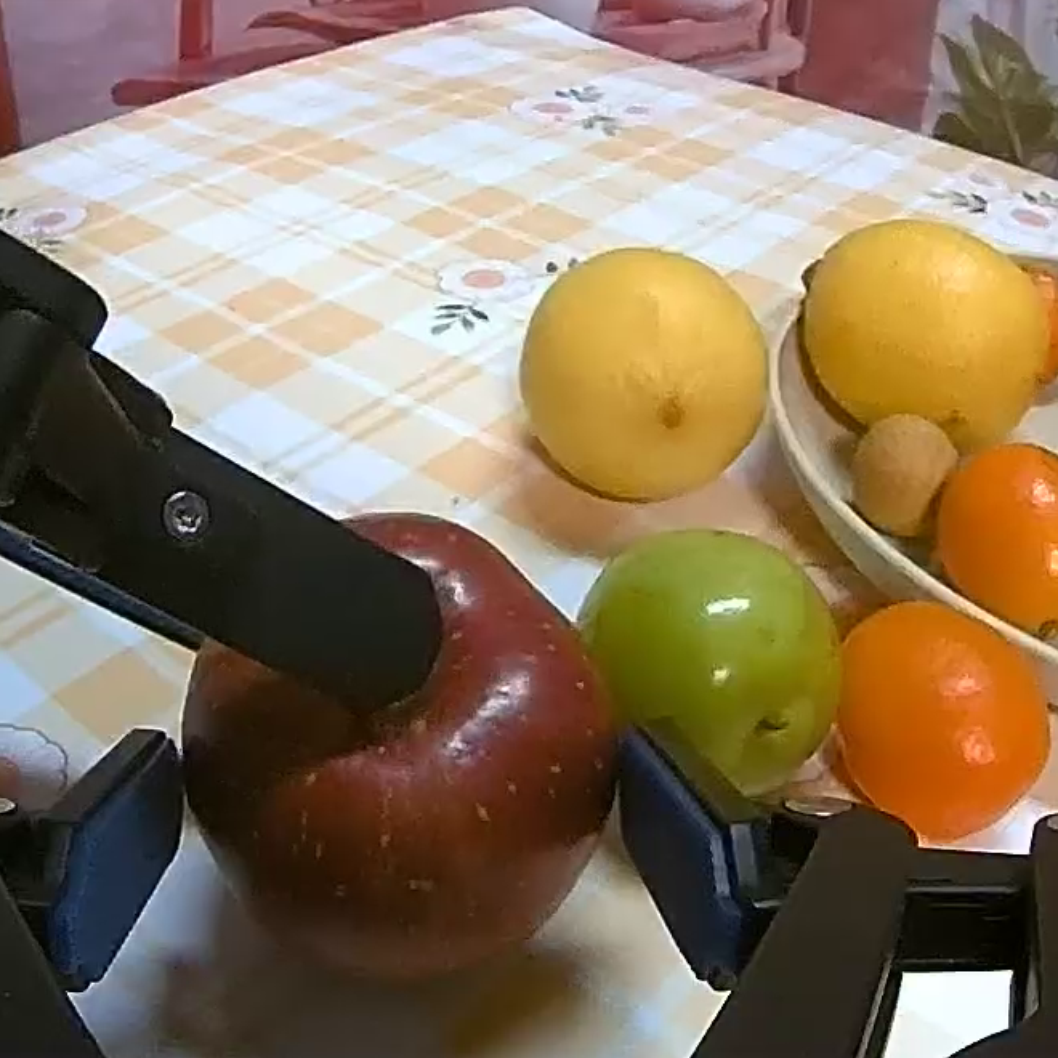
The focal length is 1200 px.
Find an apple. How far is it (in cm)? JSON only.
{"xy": [396, 843], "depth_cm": 12.4}
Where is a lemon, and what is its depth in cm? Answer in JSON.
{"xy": [646, 358], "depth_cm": 24.5}
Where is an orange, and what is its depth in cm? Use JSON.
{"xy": [1020, 533], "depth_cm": 21.3}
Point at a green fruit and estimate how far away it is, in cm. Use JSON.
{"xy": [709, 633], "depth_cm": 15.8}
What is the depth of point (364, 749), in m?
0.13
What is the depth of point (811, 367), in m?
0.28
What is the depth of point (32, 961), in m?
0.07
